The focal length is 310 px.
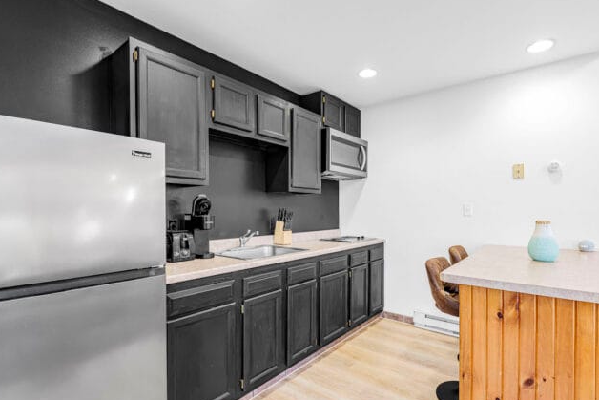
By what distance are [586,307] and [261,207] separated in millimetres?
2424

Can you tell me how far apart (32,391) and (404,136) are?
11.3 ft

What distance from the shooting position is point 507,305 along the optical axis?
4.50 ft

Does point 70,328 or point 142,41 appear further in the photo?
point 142,41

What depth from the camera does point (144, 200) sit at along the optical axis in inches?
60.1

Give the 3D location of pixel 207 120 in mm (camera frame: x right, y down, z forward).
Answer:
(-624, -541, 2245)

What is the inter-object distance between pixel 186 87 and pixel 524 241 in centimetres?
302

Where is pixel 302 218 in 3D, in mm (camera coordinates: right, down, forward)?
(50, 207, 3491)

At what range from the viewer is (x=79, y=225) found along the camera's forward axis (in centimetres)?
132

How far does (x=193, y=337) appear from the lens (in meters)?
1.75

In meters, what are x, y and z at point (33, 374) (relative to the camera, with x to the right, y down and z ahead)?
(-0.97, 0.64, 1.20)

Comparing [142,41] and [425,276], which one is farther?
[425,276]

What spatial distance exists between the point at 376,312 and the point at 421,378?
1181 millimetres

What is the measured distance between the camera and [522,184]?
8.89 feet

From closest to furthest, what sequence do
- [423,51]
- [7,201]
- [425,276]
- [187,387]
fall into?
[7,201], [187,387], [423,51], [425,276]

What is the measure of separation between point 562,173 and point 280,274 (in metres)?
2.50

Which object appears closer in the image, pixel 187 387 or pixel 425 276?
pixel 187 387

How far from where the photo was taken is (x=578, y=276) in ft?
4.53

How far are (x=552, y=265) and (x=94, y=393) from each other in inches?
92.6

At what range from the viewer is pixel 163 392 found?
153 centimetres

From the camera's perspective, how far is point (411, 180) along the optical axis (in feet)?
11.2

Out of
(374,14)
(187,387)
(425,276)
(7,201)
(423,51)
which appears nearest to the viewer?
(7,201)

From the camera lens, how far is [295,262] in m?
2.42
